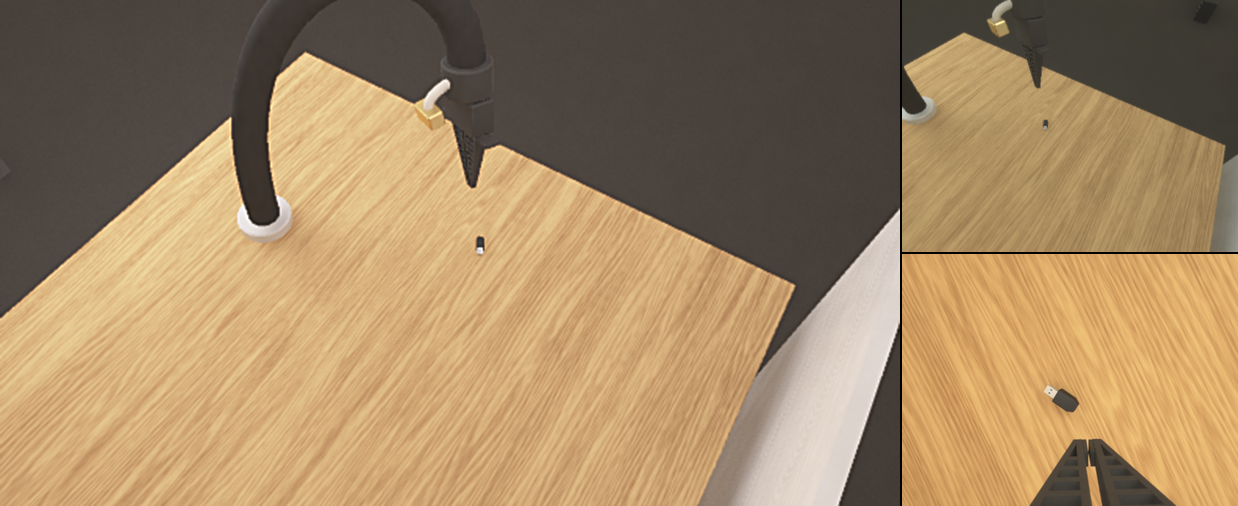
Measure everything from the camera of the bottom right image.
**What's the camera's distance to the plug at [1062, 398], in m?**
The camera is 0.256 meters from the plug at [1062, 398].

**whether point [1187, 378] is farther from the viewer than point [951, 287]
Yes or no?**
No.

**Work out how far point [1137, 308] is from the camera's viewpoint. [m]**
That's 0.242 meters.

